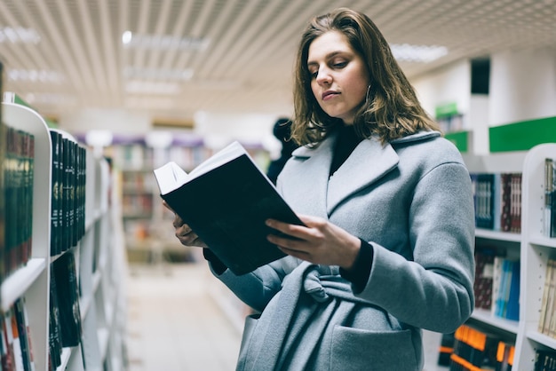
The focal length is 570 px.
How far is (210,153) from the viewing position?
10750mm

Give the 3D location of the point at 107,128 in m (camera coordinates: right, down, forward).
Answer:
(-4.00, -1.35, 13.45)

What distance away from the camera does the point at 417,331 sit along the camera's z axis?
1287mm

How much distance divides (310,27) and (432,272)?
0.69m

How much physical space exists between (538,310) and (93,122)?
1252 centimetres

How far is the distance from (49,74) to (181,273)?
3838 millimetres

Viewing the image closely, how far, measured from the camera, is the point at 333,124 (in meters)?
1.55

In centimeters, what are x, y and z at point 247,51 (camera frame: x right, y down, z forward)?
(-38, -167, 711)

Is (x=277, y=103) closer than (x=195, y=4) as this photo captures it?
No

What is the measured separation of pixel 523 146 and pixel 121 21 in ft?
14.0

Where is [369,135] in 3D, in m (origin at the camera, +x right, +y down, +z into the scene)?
(0.22, -0.12, 1.38)

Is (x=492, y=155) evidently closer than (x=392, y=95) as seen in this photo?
No

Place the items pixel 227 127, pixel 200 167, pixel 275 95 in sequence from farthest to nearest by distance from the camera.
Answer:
pixel 227 127 → pixel 275 95 → pixel 200 167

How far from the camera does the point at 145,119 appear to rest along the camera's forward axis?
536 inches

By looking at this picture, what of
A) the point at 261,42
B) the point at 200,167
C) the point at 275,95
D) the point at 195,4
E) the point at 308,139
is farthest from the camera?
the point at 275,95

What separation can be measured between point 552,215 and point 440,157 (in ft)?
4.23

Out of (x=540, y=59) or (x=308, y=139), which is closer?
(x=308, y=139)

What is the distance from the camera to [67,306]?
178 centimetres

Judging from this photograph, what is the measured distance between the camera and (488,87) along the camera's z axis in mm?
7398

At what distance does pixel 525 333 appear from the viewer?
2.25m

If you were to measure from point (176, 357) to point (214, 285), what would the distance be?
2573 mm

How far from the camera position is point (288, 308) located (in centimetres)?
130

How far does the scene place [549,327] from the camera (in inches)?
87.4
